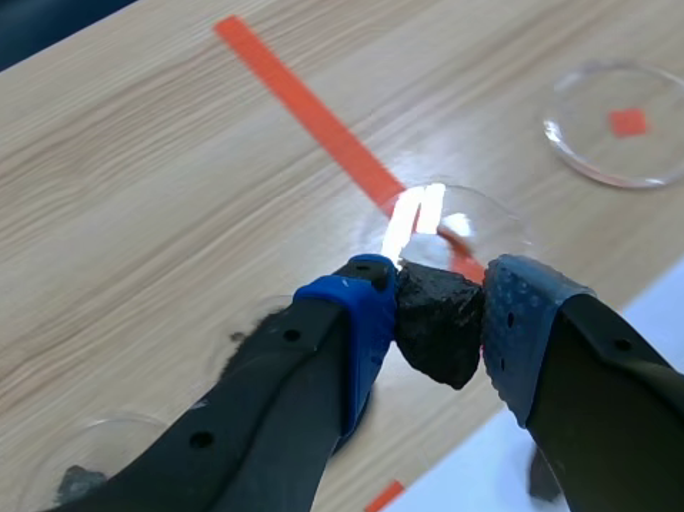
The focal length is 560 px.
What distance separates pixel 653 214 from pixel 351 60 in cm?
21.2

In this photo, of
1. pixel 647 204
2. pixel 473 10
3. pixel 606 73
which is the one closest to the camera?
pixel 647 204

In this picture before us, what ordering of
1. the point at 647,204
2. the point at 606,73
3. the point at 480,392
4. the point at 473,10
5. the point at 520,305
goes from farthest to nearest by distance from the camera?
1. the point at 473,10
2. the point at 606,73
3. the point at 647,204
4. the point at 480,392
5. the point at 520,305

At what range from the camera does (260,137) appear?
1.166ft

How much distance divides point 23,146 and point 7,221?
0.188 feet

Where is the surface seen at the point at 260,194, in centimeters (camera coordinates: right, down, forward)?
(-4.7, -3.6, 33.5)

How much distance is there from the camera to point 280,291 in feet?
0.995

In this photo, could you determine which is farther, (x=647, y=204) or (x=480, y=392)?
(x=647, y=204)

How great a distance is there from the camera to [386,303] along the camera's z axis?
0.435 ft

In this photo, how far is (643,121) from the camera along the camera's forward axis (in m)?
0.329

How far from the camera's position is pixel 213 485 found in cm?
6.8

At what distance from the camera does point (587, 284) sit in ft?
0.934

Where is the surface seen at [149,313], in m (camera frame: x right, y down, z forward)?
(-0.103, 0.031, 0.306)

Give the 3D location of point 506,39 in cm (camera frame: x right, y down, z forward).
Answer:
(11.0, -14.5, 37.2)

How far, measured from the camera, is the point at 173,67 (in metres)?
0.392

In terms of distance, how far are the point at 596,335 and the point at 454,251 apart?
20.7 centimetres

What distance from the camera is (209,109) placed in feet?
1.216

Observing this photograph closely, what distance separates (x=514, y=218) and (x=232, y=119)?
0.187 metres

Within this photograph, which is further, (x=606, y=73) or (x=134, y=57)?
(x=134, y=57)

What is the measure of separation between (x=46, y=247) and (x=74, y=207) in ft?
0.095

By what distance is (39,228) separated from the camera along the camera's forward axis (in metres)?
0.340

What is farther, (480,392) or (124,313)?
(124,313)

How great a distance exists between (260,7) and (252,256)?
203mm
